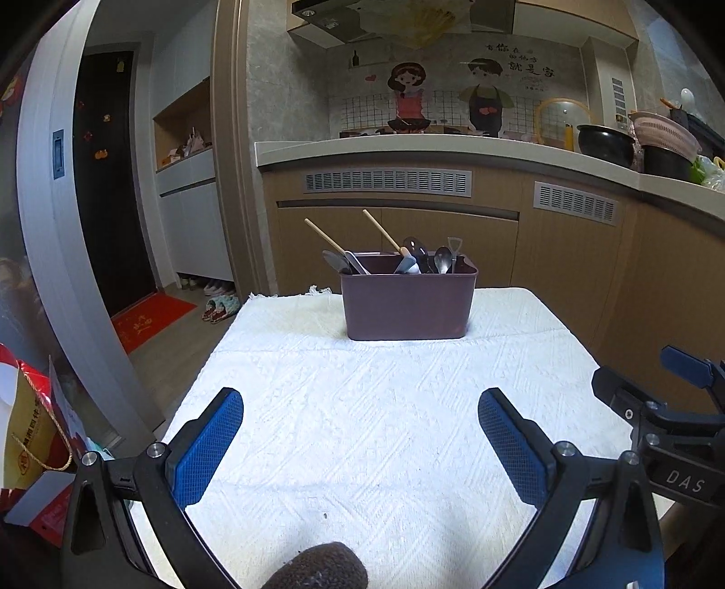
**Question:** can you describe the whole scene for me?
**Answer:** it's a home kitchen with a table covered in a white textured cloth, and a dark purple bin of utensils sits at the far end of it. behind that are brown cabinets and a pale counter with pots and bowls on the right, plus cartoon figures on the wall. on the left an open doorway leads to an entryway with shoes and a dark door, and black gripper fingers with blue pads reach in from the bottom.

**Question:** What's the straight distance from the white textured cloth at (385, 408) over to the kitchen counter at (453, 147)? Round it. Tell me briefly.
**Answer:** Roughly 72 cm.

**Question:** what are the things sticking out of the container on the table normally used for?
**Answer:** cooking and serving food

**Question:** What is the depth value of the dark purple utensil holder at (408, 301)? Round it. Answer in a sentence.
**Answer:** The dark purple utensil holder at (408, 301) sits about 37 cm away.

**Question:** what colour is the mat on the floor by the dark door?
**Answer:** red

**Question:** How far into the scene is the kitchen counter at (453, 147), counting from the camera? Round it. Tell me briefly.
**Answer:** The kitchen counter at (453, 147) sits about 67 cm away.

**Question:** Does the camera see pixel (369, 345) from a shorter distance than the white textured cloth at (385, 408)?
**Answer:** no

